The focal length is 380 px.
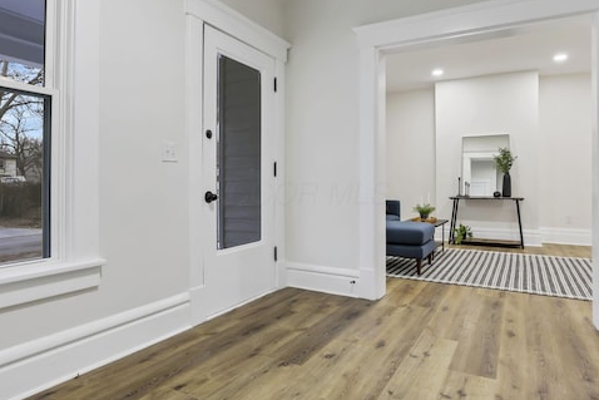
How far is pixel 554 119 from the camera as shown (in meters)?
5.98

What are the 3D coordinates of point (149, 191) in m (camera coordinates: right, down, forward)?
(-0.90, -0.05, 2.29)

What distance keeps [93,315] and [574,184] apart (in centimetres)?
673

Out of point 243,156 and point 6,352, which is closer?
point 6,352

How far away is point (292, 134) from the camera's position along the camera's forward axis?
11.5ft

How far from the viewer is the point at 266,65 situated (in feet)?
10.8

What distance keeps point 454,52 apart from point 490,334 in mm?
3860

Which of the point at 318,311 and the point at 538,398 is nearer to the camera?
the point at 538,398

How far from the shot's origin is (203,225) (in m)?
2.66

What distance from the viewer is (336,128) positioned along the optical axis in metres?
3.29

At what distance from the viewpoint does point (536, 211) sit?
5.85 meters

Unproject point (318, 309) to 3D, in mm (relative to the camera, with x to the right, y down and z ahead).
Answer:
(153, 839, 2931)

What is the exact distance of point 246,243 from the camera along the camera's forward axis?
10.2 feet

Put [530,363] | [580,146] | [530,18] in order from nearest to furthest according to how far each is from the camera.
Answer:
[530,363]
[530,18]
[580,146]

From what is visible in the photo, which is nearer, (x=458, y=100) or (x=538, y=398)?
(x=538, y=398)

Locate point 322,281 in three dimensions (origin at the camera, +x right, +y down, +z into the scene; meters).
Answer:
(0.21, 0.73, 3.39)

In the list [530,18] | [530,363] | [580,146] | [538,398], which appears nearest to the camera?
[538,398]

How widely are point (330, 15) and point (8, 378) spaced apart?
10.8 ft

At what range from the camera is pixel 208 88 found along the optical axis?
8.85 feet

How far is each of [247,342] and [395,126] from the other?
5.71 metres

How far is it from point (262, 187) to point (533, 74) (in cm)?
497

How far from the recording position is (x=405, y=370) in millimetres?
1956

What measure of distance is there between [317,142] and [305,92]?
482mm
